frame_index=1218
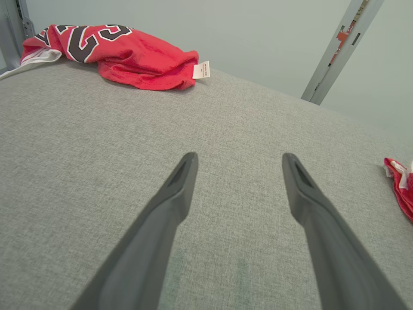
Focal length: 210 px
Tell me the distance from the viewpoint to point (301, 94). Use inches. approx. 26.6 inches
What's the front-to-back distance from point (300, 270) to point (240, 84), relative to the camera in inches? approx. 8.8 inches
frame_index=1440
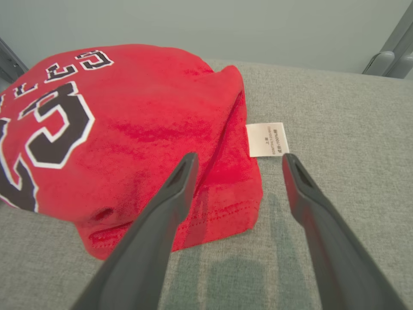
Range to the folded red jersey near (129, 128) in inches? approx. 5.2 inches
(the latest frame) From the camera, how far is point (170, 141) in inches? approx. 5.5 inches
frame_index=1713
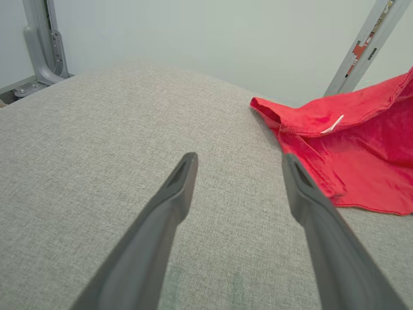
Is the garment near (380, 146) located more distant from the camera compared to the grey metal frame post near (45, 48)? no
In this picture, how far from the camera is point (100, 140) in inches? approx. 9.5 inches
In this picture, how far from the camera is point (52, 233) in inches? approx. 6.7 inches
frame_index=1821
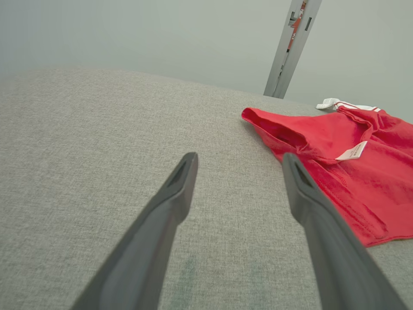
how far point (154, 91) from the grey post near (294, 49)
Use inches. approx. 19.3 inches
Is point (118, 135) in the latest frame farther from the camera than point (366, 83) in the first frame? no
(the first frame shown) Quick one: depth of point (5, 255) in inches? approx. 5.5 inches
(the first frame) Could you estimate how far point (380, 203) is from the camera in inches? approx. 8.5 inches
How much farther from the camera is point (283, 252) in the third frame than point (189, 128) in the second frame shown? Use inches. 1.4 inches
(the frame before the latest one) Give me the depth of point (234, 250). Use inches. approx. 7.0 inches
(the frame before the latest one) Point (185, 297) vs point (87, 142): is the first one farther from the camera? no
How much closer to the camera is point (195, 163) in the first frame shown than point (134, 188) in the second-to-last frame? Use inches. 4.0 inches
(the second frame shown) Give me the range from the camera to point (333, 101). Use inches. approx. 7.4 inches
